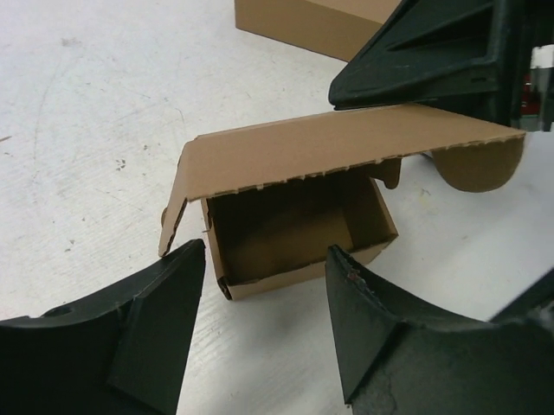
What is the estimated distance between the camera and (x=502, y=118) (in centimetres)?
13.6

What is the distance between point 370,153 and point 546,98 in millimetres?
93

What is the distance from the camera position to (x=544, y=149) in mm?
321

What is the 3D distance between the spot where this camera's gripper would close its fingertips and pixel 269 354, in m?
0.117

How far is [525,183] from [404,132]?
0.254 meters

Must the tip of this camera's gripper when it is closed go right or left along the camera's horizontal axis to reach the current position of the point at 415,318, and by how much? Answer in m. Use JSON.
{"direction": "right", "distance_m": 0.034}

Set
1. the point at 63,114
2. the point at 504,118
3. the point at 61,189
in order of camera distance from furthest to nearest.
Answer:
the point at 63,114
the point at 61,189
the point at 504,118

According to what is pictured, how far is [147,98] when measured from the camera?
33.0 cm

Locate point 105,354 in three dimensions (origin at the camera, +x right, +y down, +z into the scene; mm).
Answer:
(-33, 28, 65)

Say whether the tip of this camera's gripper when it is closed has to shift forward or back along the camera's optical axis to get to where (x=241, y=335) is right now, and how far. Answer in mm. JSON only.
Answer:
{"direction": "forward", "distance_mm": 88}

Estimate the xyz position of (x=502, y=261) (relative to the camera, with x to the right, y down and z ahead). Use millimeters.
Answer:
(182, 40, 270)

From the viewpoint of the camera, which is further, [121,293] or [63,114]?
[63,114]

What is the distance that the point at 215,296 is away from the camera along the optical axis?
9.81 inches

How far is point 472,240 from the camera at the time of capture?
10.91 inches

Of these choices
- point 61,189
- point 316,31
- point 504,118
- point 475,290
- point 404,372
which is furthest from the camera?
point 316,31

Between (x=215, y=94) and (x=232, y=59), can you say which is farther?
(x=232, y=59)

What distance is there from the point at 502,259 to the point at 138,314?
288 millimetres

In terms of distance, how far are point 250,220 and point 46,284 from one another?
0.158 m

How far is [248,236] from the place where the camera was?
0.887ft

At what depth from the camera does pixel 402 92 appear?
0.496ft

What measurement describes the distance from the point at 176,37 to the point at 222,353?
1.072 ft

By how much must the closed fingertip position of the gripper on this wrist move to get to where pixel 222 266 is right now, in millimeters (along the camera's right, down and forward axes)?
(-28, 17, 59)

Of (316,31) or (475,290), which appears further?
(316,31)

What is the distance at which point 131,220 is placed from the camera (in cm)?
27.2

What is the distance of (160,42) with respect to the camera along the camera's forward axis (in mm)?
365

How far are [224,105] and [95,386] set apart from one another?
0.298m

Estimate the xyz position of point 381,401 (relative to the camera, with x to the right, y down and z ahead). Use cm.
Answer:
(2.3, 4.2, 7.3)
